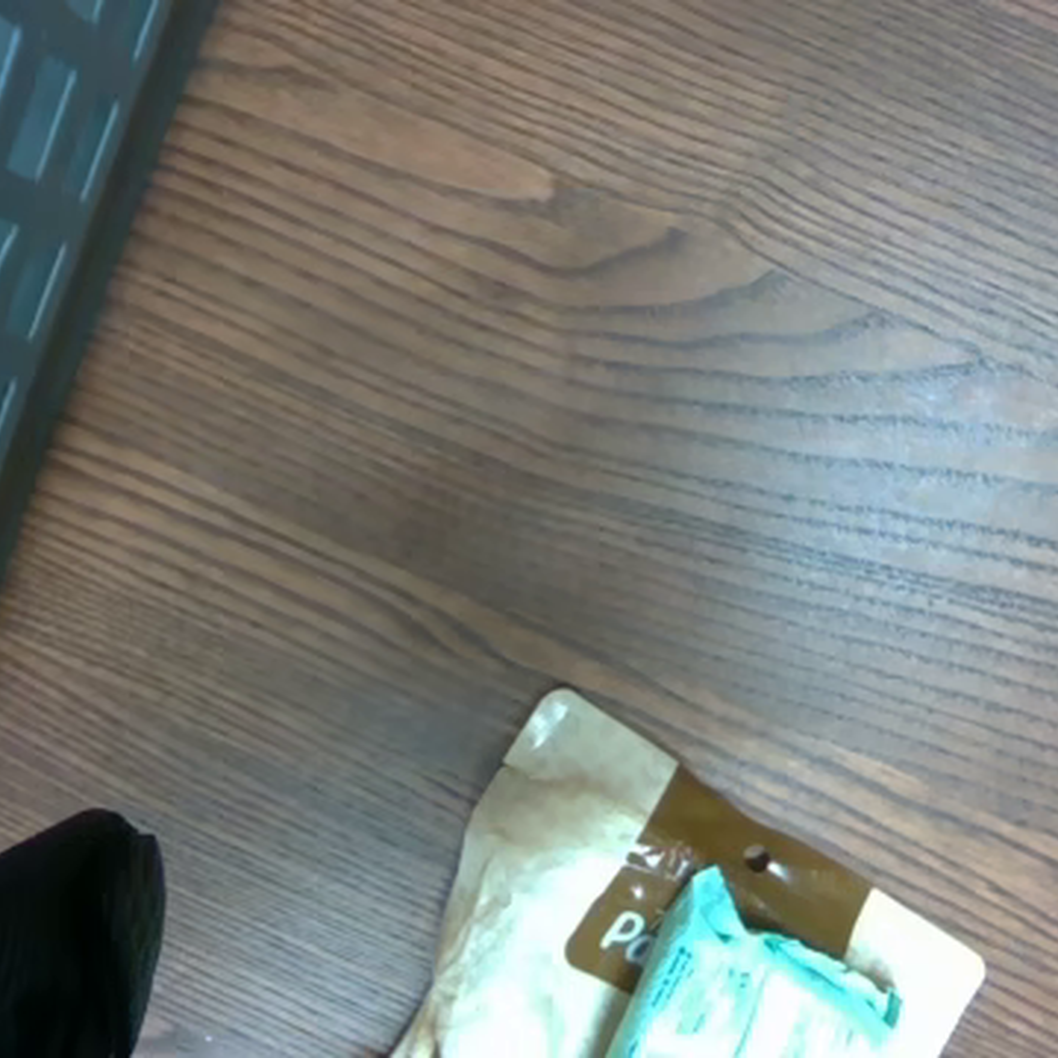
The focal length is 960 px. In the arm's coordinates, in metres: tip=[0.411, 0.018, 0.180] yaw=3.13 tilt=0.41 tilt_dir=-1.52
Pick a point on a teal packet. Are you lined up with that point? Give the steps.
Teal packet: at (747, 997)
Going straight down, the gripper lands at: (621, 620)
Offset right in the image: about 0.035 m
Offset up in the image: about -0.095 m
Image right, in the arm's axes = (cos(yaw), sin(yaw)) = (cos(3.13), sin(3.13)) = (-1.000, 0.012)
Image up, in the arm's axes = (-sin(yaw), cos(yaw)) = (-0.012, -1.000)
Move = offset right * image right + offset up * image up = 0.035 * (-1.000, 0.012) + (-0.095) * (-0.012, -1.000) = (-0.034, 0.095) m
New position = tip + move = (0.411, 0.018) + (-0.034, 0.095) = (0.377, 0.113) m
Distance to move = sqrt((-0.034)^2 + 0.095^2) = 0.101 m
Lined up (within 0.02 m)? 0.101 >= 0.02, so no
